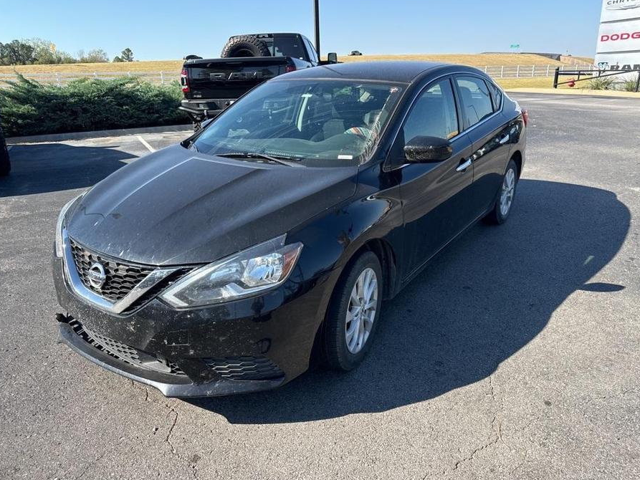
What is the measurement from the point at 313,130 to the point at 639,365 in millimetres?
2546

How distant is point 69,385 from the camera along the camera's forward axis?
2858 millimetres

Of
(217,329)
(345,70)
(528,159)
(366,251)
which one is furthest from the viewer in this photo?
(528,159)

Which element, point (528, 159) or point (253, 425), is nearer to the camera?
point (253, 425)

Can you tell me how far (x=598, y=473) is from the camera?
2234 millimetres

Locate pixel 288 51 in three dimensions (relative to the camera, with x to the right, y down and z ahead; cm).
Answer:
(-80, -480, 1278)

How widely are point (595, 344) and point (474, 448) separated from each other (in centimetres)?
137

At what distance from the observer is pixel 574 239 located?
5025 millimetres

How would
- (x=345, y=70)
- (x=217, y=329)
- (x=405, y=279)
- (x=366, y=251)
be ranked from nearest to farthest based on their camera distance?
(x=217, y=329)
(x=366, y=251)
(x=405, y=279)
(x=345, y=70)

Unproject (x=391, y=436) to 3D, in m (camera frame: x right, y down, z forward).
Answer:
(0.35, 0.97, 2.48)

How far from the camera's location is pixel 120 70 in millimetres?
44937

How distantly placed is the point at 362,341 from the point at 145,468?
1.33 metres

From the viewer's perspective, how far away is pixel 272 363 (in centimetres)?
242

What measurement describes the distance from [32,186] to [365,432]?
6871mm

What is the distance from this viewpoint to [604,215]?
5732 mm

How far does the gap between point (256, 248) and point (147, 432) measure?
1.10 metres

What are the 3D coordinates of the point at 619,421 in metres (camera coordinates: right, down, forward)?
(1.53, 0.93, 2.55)

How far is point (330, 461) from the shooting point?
2334 mm

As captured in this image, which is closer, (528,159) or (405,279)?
(405,279)

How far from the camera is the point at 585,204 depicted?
6.15 meters

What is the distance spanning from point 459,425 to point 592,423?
676mm

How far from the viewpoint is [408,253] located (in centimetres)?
333

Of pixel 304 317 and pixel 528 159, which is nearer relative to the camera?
pixel 304 317
